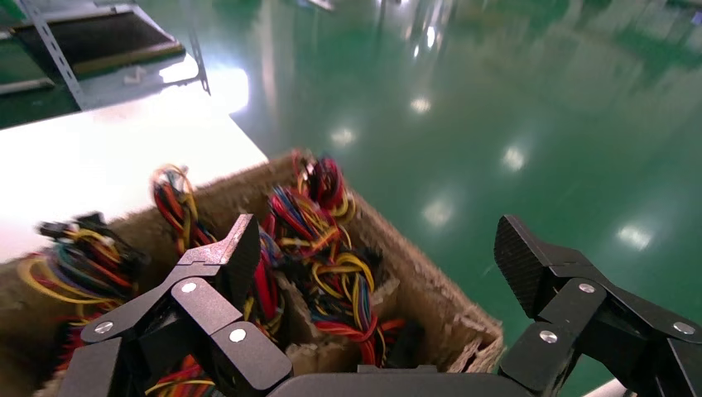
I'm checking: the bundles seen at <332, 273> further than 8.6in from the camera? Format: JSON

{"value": true}

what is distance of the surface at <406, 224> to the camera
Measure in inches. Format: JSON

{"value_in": 60.8}

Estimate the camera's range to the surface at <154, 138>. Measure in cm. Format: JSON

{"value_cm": 79.3}

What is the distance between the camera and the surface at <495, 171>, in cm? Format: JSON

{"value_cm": 182.1}

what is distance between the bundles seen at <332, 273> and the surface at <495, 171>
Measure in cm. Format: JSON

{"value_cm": 172.3}

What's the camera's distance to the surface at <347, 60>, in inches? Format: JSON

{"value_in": 100.1}

